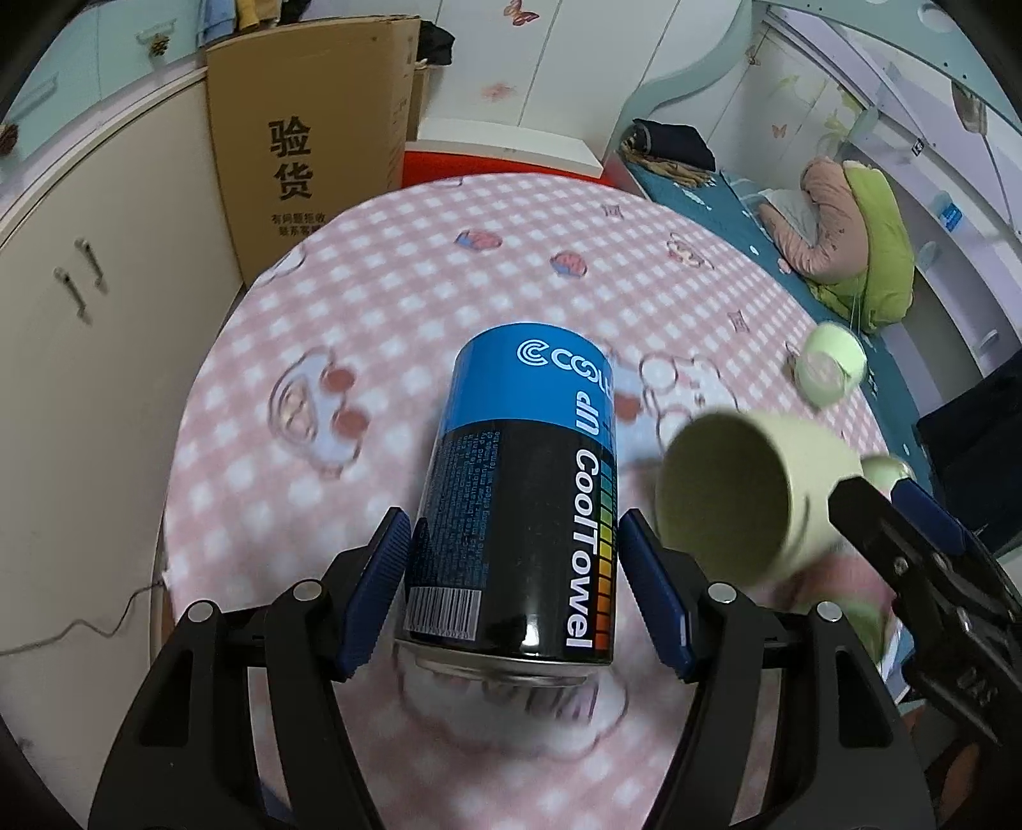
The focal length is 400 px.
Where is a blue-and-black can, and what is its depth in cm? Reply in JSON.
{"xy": [512, 563], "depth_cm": 8.9}
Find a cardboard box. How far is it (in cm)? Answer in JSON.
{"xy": [296, 142], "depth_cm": 61.9}
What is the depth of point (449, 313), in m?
0.217
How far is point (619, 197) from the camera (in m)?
0.351
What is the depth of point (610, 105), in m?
1.159
